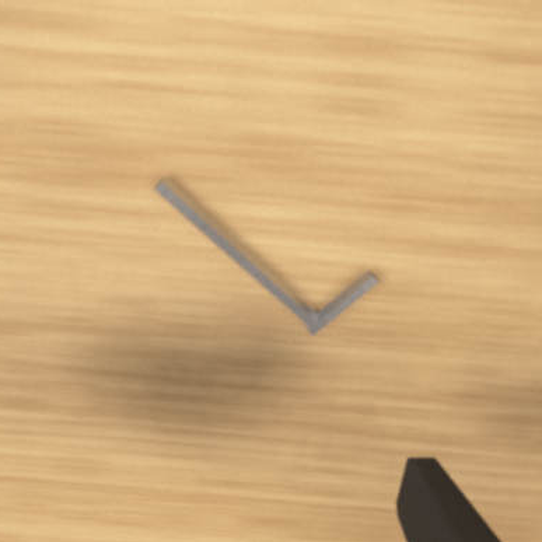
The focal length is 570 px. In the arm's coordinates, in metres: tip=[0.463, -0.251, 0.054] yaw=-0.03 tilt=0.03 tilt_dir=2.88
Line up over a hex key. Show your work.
Hex key: pixel (256, 268)
Going straight down, the gripper lands at: (165, 346)
Error right in the image: about 0.022 m
Error up in the image: about 0.024 m
Image right, in the arm's axes = (cos(yaw), sin(yaw)) = (cos(-0.03), sin(-0.03)) = (1.000, -0.030)
Image up, in the arm's axes = (-sin(yaw), cos(yaw)) = (0.030, 1.000)
Move = error right * image right + error up * image up = 0.022 * (1.000, -0.030) + 0.024 * (0.030, 1.000) = (0.023, 0.023) m
Goal = tip + move = (0.463, -0.251) + (0.023, 0.023) = (0.486, -0.228) m
Length of the move = sqrt(0.023^2 + 0.023^2) = 0.033 m
Lined up before the move (within 0.02 m)? 0.033 >= 0.02, so no
